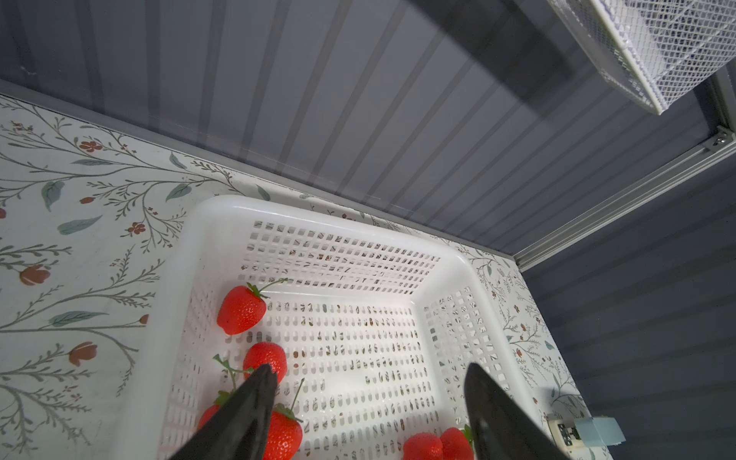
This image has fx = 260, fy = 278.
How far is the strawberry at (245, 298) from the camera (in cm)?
24.7
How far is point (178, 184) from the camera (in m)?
0.313
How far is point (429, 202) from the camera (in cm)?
54.2
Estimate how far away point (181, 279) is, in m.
0.171
